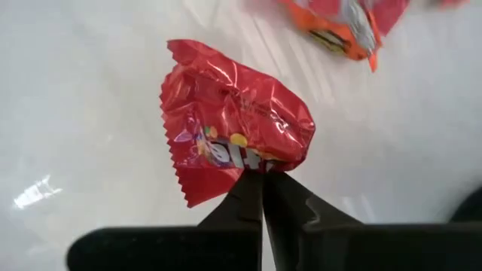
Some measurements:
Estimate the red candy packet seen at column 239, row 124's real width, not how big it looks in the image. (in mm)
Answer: 47 mm
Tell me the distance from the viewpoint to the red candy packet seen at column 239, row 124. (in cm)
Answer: 8.3 cm
